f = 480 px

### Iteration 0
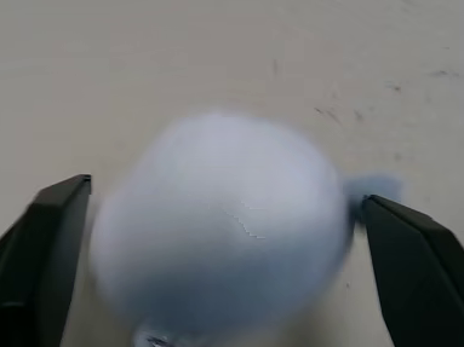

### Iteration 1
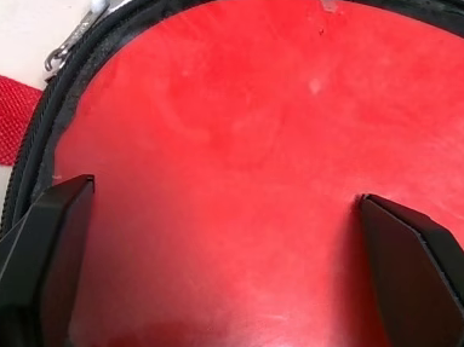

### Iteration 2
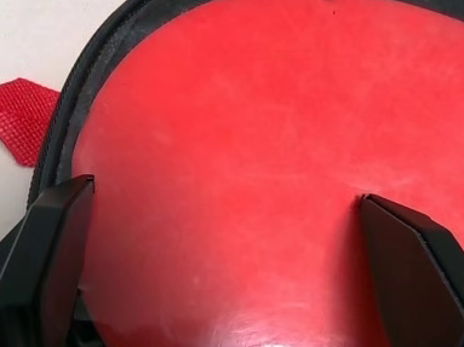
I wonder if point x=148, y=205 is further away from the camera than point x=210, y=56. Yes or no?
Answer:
No
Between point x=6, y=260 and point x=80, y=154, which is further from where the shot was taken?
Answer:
Point x=80, y=154
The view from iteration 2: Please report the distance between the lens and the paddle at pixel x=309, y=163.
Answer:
About 142 millimetres
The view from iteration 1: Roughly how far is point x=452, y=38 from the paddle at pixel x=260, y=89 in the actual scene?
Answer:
About 71 millimetres
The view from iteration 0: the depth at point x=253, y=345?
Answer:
About 194 millimetres
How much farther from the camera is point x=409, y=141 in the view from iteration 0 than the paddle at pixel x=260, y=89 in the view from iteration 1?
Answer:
88 millimetres
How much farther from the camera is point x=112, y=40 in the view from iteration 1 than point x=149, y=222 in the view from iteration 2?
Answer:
23 millimetres
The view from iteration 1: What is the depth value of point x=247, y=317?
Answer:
About 120 millimetres
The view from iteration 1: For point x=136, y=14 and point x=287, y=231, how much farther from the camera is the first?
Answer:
About 24 millimetres
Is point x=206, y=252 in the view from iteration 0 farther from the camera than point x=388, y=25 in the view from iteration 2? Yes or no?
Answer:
No
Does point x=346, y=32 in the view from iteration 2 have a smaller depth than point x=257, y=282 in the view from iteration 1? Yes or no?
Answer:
No
